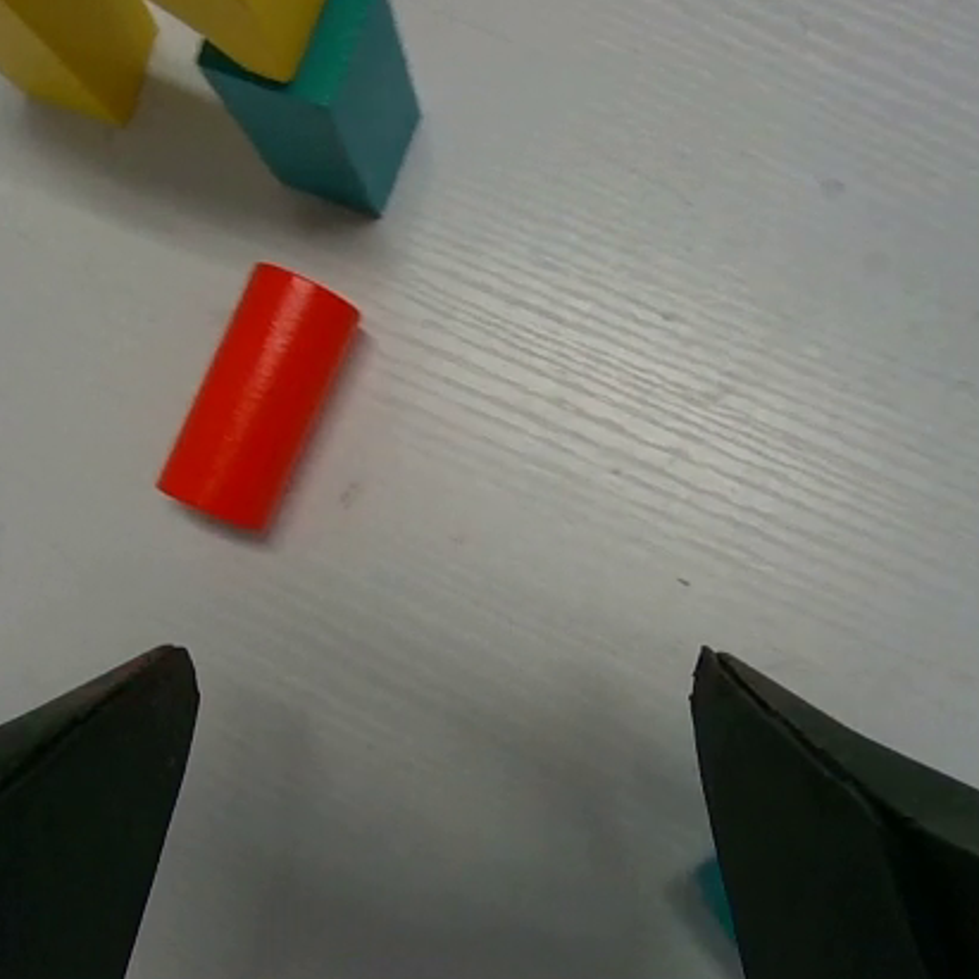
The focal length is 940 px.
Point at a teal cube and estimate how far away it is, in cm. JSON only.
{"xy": [329, 129], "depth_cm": 16.3}
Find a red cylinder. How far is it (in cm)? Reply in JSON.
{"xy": [272, 377], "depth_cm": 18.3}
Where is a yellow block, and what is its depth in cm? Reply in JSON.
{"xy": [70, 44], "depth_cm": 17.9}
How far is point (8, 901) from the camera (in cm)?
9.3
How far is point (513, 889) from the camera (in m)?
0.202
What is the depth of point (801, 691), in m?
0.198
